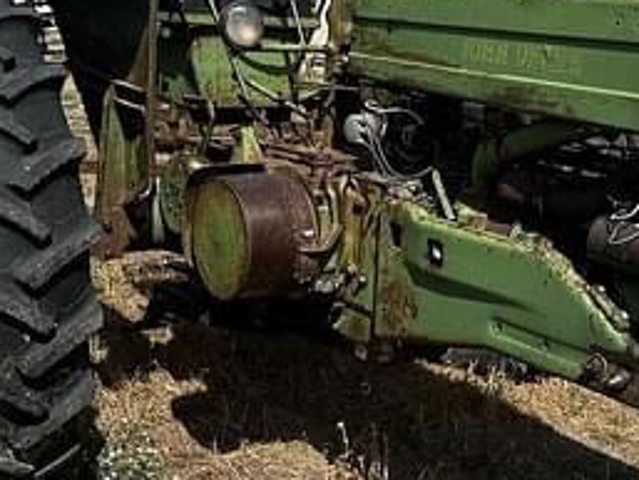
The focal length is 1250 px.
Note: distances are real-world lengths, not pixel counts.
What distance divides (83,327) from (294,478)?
103 cm

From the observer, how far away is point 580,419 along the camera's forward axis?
419 cm

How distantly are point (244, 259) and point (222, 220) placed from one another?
15 cm

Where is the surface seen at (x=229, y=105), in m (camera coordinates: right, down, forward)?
(-0.29, -0.44, 4.14)

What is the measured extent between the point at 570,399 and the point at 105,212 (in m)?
1.73

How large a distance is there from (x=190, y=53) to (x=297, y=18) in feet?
1.40

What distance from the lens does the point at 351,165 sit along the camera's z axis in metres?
3.44

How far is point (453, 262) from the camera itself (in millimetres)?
2936

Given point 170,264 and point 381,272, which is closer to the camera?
point 381,272

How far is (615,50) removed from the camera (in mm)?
2573

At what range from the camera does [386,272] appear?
318 cm

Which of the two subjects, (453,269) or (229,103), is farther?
(229,103)

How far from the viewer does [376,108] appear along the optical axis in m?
3.48

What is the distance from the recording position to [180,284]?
177 inches

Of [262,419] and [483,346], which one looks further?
[262,419]

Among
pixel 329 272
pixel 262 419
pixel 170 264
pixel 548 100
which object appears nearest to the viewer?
pixel 548 100

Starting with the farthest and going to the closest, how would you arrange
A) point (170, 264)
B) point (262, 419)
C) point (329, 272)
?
point (170, 264) → point (262, 419) → point (329, 272)

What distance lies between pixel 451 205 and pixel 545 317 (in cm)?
48

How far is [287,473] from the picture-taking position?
383 centimetres

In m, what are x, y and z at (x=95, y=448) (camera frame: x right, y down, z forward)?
(-0.64, 0.60, 3.66)

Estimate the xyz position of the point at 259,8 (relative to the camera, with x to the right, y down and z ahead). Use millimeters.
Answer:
(-201, -795, 4339)

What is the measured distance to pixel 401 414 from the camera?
4.20 m

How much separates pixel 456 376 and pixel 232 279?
4.62 ft
